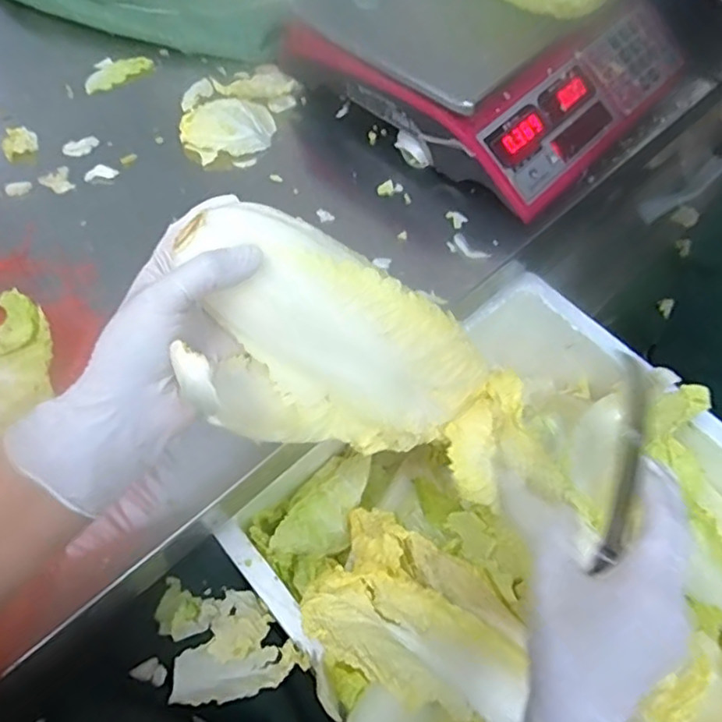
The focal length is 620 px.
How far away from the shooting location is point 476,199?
622 millimetres

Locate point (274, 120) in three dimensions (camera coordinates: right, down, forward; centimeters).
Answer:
(-9.3, -25.7, 66.7)

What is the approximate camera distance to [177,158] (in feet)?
2.121

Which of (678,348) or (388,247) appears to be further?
(678,348)

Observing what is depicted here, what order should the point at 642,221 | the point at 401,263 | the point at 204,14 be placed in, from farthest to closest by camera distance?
1. the point at 642,221
2. the point at 204,14
3. the point at 401,263

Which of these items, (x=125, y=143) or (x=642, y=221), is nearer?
(x=125, y=143)

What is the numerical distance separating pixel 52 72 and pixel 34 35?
0.097 m

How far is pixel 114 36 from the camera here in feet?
2.425

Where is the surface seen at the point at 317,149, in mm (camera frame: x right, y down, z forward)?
(-45, -222, 654)

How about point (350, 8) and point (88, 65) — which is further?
point (88, 65)

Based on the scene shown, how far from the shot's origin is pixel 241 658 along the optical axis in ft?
1.538

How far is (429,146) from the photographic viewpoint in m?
0.598

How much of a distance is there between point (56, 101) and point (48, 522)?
1.818 feet

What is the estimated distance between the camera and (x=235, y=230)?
33.8 cm

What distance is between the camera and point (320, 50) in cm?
58.5

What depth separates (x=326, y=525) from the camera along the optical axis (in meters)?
0.535

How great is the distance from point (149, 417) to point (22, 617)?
0.686 feet

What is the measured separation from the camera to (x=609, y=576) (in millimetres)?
326

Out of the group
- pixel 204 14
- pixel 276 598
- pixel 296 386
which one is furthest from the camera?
pixel 204 14

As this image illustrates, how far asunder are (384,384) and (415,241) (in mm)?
256

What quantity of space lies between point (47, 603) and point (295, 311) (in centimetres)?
26.8

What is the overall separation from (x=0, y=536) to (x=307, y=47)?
49.7 cm

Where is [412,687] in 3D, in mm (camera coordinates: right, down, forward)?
(34, 219, 418)
